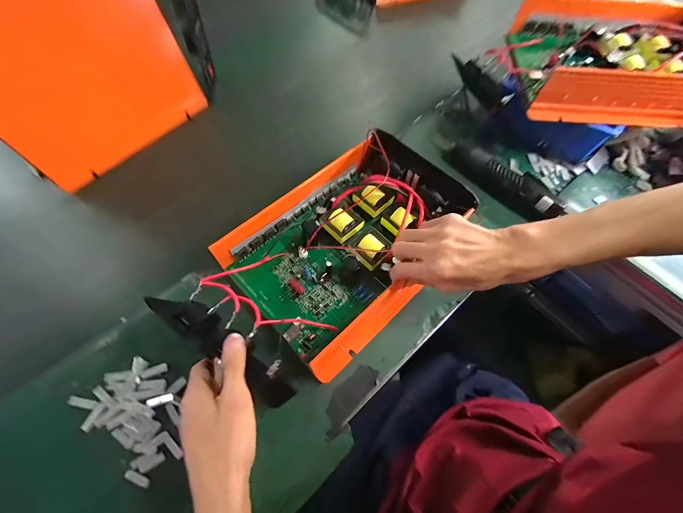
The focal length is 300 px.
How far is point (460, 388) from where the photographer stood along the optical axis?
53.2 cm

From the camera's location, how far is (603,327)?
3.008 feet

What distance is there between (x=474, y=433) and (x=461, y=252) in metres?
0.290

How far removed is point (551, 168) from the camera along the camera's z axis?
0.532m

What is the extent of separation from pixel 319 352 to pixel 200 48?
547mm

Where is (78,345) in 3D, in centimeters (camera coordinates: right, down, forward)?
(-76.9, 26.1, 87.2)

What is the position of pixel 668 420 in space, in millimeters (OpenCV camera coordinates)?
(862, 431, 785)

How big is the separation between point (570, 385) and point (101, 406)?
123.9 cm

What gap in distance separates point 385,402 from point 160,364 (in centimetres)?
36.4

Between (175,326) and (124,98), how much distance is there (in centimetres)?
42.2

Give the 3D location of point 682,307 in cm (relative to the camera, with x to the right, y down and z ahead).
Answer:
(48.6, 7.2, 42.5)

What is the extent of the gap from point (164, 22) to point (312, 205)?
14.73 inches

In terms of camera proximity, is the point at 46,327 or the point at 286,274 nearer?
the point at 286,274

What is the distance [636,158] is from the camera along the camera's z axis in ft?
1.688

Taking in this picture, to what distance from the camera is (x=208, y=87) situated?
557 millimetres

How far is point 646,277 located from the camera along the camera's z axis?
0.440 metres

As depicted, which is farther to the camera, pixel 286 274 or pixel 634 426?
pixel 634 426

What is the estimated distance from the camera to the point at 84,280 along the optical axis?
39.86 inches

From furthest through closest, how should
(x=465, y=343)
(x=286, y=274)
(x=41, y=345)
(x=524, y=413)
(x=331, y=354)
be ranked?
(x=465, y=343), (x=41, y=345), (x=524, y=413), (x=286, y=274), (x=331, y=354)

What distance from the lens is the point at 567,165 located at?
1.752ft

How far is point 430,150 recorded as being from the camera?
0.538 meters

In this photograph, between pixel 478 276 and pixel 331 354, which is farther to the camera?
pixel 331 354

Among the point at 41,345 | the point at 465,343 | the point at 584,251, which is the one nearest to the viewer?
the point at 584,251
